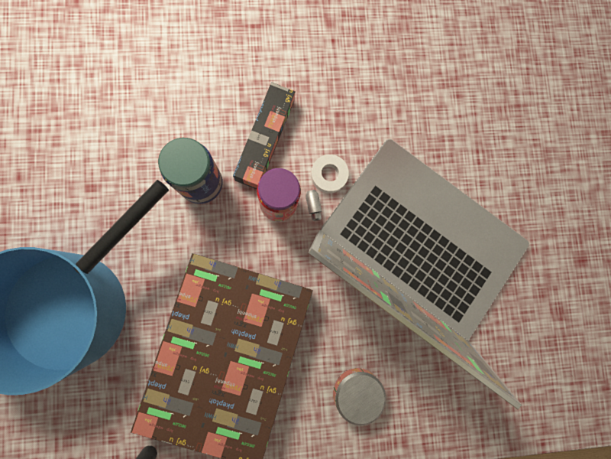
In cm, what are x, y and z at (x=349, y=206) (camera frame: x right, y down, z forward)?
(7.9, -4.0, 69.0)

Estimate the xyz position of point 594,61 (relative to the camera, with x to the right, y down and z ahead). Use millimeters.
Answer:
(585, -339, 777)

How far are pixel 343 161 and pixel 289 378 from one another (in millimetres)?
392

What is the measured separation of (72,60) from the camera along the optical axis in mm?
692

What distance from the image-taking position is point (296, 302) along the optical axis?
0.618m

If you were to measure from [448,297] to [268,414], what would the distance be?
0.365 m

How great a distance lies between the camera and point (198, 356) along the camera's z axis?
59.6 cm

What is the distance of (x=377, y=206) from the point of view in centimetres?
69.3

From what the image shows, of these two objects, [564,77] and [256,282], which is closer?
[256,282]

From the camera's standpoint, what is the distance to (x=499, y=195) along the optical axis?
728 mm

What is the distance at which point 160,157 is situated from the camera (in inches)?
21.69

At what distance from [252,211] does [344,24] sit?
1.334 ft

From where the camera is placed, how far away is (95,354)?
57.5 cm

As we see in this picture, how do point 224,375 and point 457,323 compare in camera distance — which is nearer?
point 224,375

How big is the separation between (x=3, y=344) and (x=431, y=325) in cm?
66.4

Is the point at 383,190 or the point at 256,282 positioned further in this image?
the point at 383,190

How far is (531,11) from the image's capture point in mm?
779
